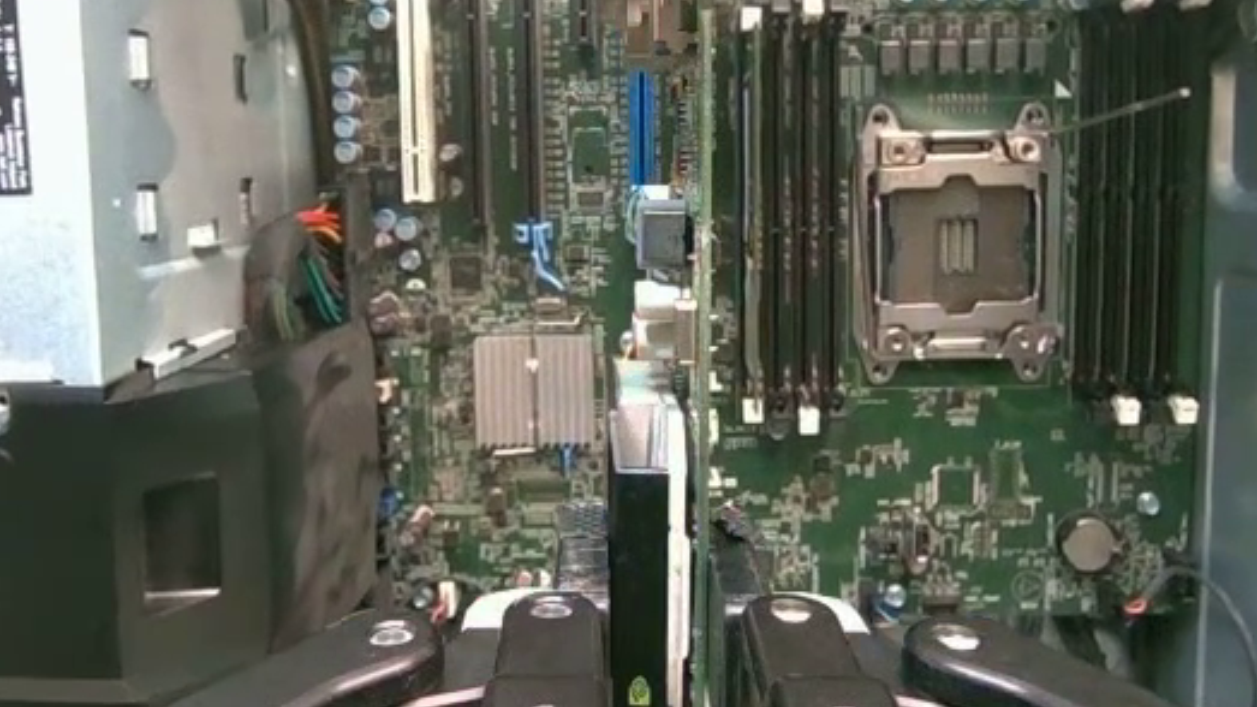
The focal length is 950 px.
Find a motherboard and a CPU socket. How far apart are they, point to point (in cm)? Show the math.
Motherboard: at (964, 32), depth ~ 34.0 cm
CPU socket: at (955, 244), depth ~ 34.6 cm
Difference in the image plane ~ 7.6 cm
Depth difference = 34.6 - 34.0 = 0.6 cm
Straight-line distance = sqrt(difference in the image plane**2 + depth difference**2) = sqrt(7.6**2 + 0.6**2) = 7.6 cm
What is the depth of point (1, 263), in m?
0.212
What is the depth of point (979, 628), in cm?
10.1
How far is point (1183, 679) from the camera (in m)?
0.356
